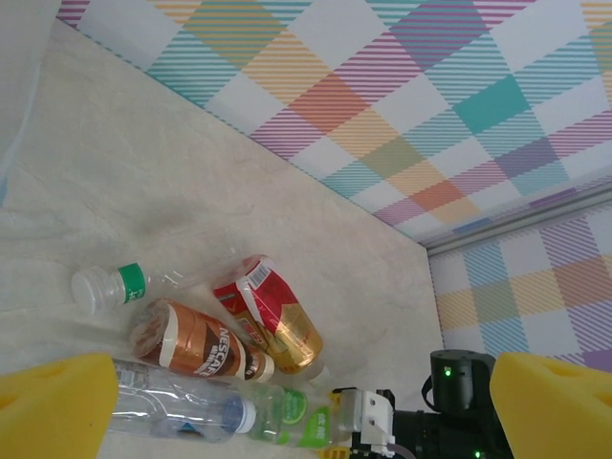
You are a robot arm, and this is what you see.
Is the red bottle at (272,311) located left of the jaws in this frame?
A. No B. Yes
B
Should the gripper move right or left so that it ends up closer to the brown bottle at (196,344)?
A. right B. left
B
